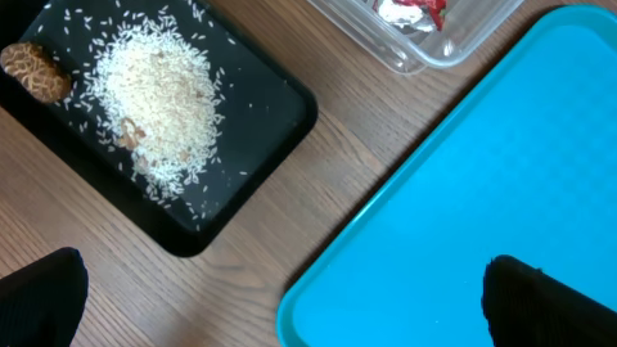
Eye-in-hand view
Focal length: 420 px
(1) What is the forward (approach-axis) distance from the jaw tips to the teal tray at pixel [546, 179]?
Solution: Roughly 24.6 cm.
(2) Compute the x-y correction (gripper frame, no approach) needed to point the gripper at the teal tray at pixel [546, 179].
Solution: Go 23.6 cm to the right and 13.8 cm down.
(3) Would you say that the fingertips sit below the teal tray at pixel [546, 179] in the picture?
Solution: Yes.
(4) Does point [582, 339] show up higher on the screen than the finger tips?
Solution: No.
